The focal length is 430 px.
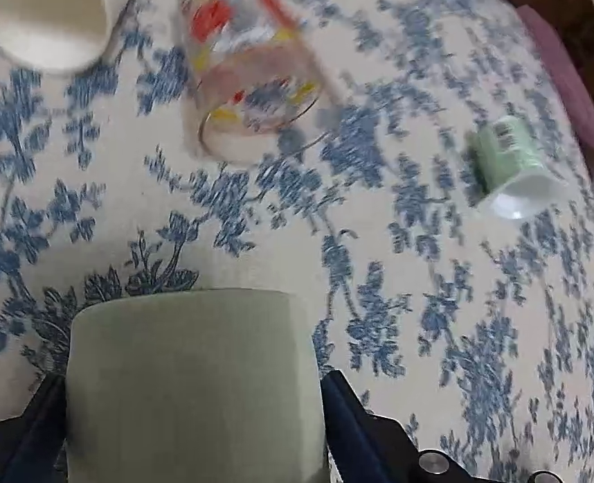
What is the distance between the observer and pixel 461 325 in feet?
0.830

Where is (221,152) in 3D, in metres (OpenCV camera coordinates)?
(-0.036, -0.044, 0.205)

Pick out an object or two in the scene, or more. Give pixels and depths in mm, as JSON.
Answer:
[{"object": "pale grey-white cup", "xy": [197, 457], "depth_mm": 81}]

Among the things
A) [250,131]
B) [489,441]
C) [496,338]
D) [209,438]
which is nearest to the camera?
[209,438]

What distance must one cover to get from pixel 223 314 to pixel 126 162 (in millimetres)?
116

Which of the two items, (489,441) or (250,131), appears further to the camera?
(489,441)

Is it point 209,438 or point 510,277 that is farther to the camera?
point 510,277

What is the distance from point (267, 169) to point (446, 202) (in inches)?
5.36

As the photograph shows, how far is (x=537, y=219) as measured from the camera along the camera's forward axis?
0.353 m

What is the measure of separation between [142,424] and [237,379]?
24mm

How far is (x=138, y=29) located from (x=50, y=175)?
4.33 inches

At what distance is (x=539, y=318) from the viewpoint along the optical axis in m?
0.307

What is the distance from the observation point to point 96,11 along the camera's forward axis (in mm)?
153

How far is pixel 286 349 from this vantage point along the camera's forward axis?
0.104 meters

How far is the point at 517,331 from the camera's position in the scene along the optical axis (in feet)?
0.932

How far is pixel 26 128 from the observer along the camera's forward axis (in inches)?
6.44

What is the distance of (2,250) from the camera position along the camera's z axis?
142 mm

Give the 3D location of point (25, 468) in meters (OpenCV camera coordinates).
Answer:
(-0.056, 0.050, 0.069)
